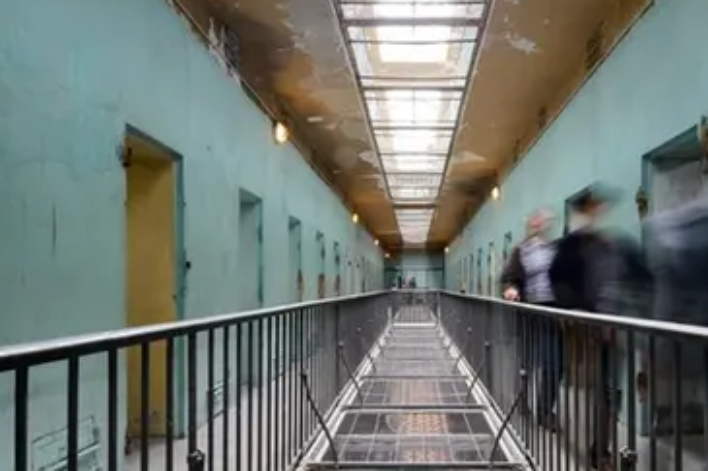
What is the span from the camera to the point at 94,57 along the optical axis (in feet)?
13.1

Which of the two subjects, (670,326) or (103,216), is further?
(103,216)

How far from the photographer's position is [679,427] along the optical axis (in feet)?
5.76

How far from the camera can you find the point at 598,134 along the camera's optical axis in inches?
258

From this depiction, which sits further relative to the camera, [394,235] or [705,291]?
[394,235]

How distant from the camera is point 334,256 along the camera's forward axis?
16178 millimetres

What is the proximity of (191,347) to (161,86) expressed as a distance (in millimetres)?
3275

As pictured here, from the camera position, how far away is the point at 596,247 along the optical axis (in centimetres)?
428

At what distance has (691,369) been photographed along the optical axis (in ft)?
10.8

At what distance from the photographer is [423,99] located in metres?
9.46

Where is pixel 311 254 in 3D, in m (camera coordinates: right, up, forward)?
(-0.81, -0.41, 12.70)

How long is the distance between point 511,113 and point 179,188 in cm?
618

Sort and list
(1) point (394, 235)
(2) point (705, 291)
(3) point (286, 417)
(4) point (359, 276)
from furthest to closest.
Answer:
(1) point (394, 235), (4) point (359, 276), (3) point (286, 417), (2) point (705, 291)

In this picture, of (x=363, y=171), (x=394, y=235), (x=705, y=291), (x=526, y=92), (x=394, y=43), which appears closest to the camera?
(x=705, y=291)

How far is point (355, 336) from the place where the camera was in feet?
23.4

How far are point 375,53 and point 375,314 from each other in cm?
370

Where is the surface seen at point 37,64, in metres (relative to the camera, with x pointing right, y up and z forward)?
(-1.59, 0.86, 3.42)

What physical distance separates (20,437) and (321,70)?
23.5 ft

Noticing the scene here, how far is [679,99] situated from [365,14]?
3.39m

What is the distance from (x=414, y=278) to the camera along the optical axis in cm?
3826

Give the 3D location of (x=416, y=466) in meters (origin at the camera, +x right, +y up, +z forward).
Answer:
(0.40, -1.45, 3.85)

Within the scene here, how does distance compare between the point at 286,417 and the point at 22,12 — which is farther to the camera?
the point at 286,417

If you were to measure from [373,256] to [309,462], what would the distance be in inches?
931
